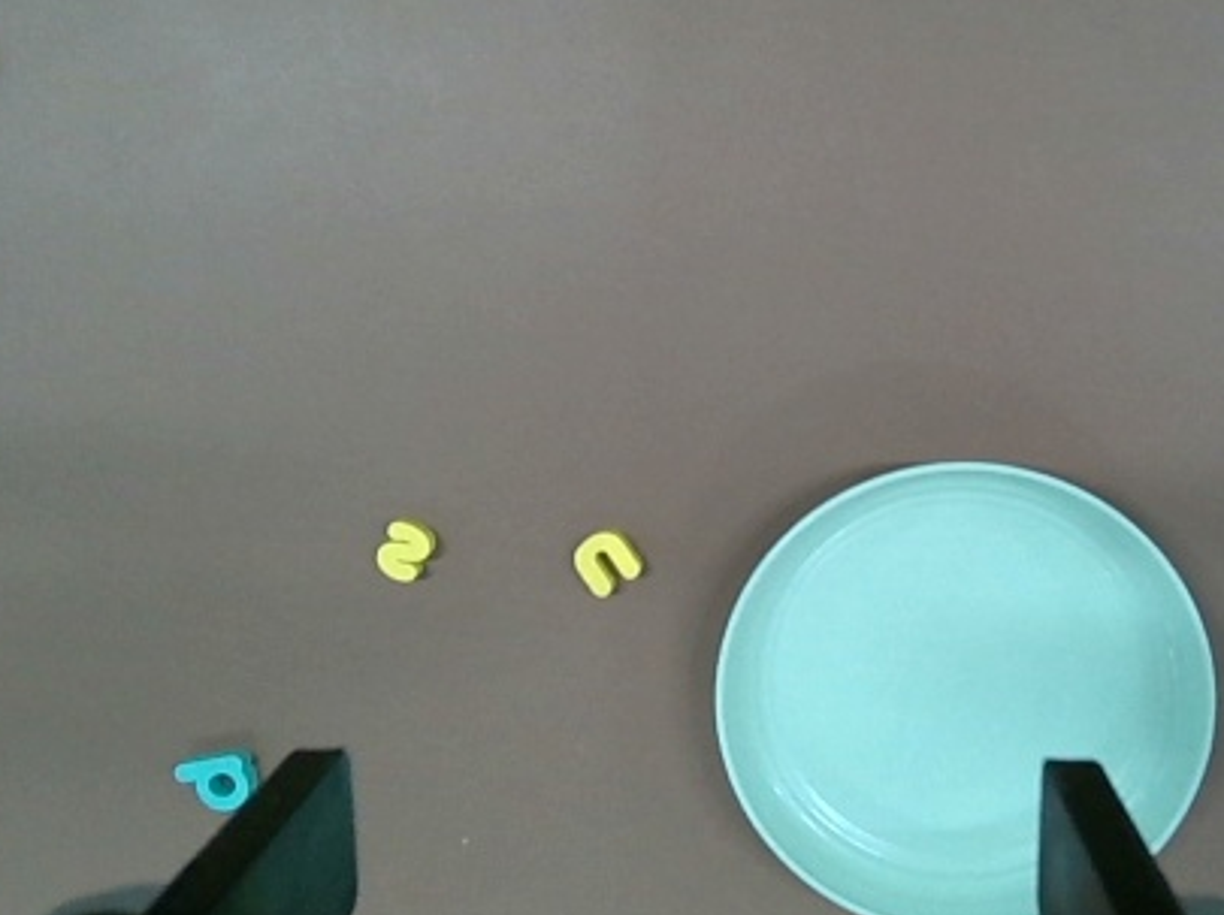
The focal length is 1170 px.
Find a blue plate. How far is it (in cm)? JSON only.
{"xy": [953, 626], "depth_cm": 48.0}
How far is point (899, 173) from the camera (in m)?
0.467
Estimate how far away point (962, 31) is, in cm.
45.9
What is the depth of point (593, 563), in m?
0.487
